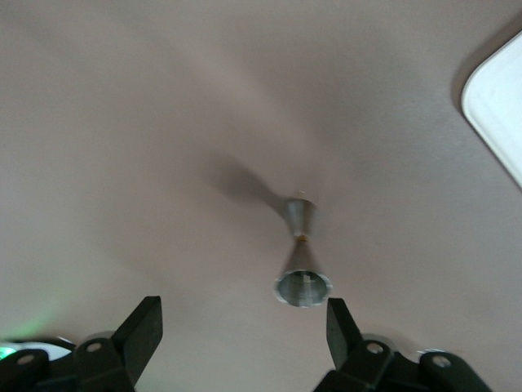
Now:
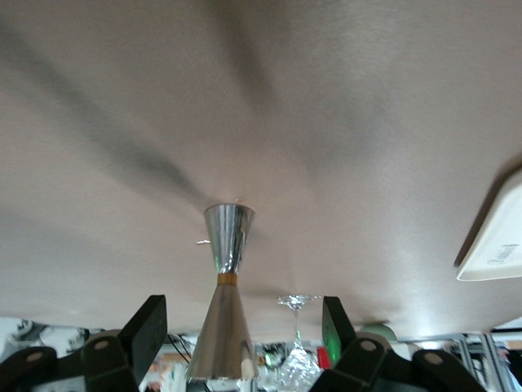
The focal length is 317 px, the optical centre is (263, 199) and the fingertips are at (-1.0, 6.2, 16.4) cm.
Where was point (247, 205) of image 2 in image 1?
[311, 200]
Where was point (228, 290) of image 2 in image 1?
[302, 243]
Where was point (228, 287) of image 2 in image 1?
[302, 242]
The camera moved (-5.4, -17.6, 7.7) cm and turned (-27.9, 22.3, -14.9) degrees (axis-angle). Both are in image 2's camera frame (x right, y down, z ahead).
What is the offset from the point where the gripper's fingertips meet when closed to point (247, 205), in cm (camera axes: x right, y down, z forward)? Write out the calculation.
In image 1: (311, 200)
Lens distortion: small
Corrected for the turn = (311, 200) rotated by (27.9, -22.3, 14.9) degrees = (203, 28)
Shift in y = 28 − 205 = -177 px
Pixels from centre = 28 − 199 = -171 px
Depth = (focal length × move down − pixels from centre × move ahead) ÷ shift = (317 × (-17.6) − (-171) × 7.7) ÷ (-177) = (-5579.2 − (-1316.7)) ÷ (-177) = -4262.5 ÷ (-177) = 24.1 cm
Right of the camera = (x − centre x) × depth ÷ focal length = (247 − 263) × 24.1 ÷ 317 = -1.2 cm
Down from the camera = (y − centre y) × depth ÷ focal length = (205 − 199) × 24.1 ÷ 317 = 0.5 cm
From the fingertips = (right, down, depth) − fingertips = (-1.2, 0.5, 24.1) − (-1.0, 6.2, 16.4) = (-0.2, -5.7, 7.7) cm
Between the fingers? no
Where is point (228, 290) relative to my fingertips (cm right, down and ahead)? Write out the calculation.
In image 1: (302, 243)
Lens distortion: small
Corrected for the turn = (302, 243) rotated by (27.9, -22.3, 14.9) degrees = (182, 74)
Shift in y = 74 − 290 = -216 px
Pixels from centre = 74 − 199 = -125 px
Depth = (focal length × move down − pixels from centre × move ahead) ÷ shift = (317 × (-17.6) − (-125) × 7.7) ÷ (-216) = (-5579.2 − (-962.5)) ÷ (-216) = -4616.7 ÷ (-216) = 21.4 cm
Right of the camera = (x − centre x) × depth ÷ focal length = (228 − 263) × 21.4 ÷ 317 = -2.4 cm
Down from the camera = (y − centre y) × depth ÷ focal length = (290 − 199) × 21.4 ÷ 317 = 6.1 cm
From the fingertips = (right, down, depth) − fingertips = (-2.4, 6.1, 21.4) − (-1.0, 6.2, 16.4) = (-1.4, -0.1, 5.0) cm
Between the fingers? no
